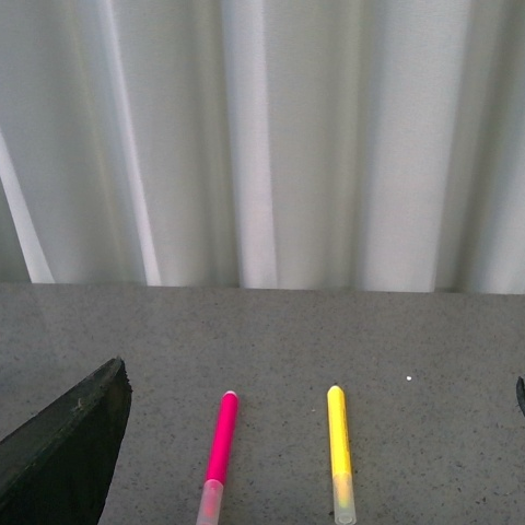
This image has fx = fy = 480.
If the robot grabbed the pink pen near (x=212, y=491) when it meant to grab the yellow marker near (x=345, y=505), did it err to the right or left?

Left

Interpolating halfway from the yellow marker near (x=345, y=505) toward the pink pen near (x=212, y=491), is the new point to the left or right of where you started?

Left

